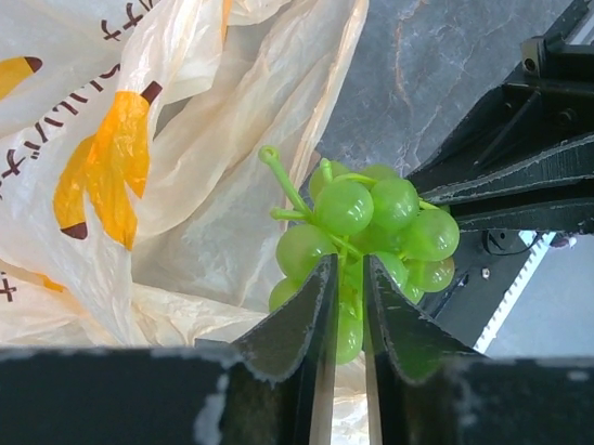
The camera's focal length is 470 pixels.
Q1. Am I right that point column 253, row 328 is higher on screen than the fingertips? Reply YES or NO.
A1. NO.

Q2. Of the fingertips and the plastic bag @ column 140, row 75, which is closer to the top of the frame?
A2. The plastic bag @ column 140, row 75.

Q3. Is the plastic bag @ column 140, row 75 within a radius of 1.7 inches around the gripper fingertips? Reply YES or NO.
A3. NO.

